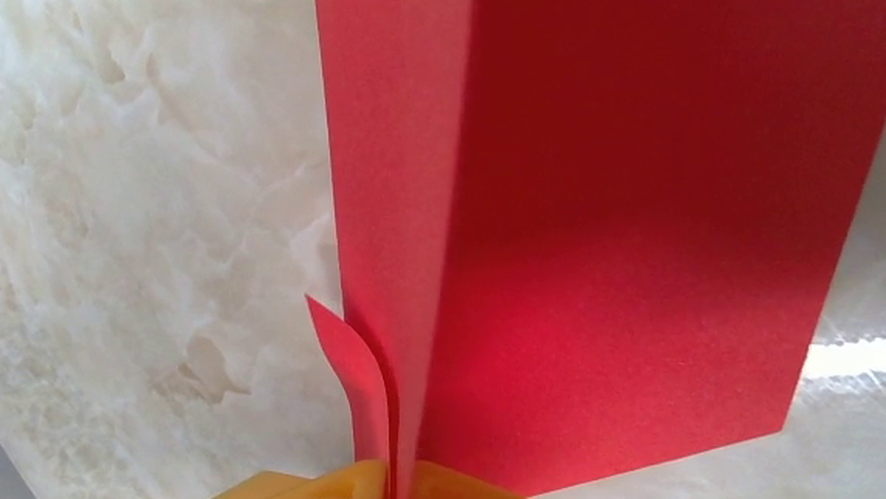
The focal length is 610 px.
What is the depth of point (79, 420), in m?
0.369
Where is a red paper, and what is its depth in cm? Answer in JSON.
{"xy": [604, 92], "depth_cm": 9.0}
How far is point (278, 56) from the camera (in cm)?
13.5
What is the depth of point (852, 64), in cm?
7.5
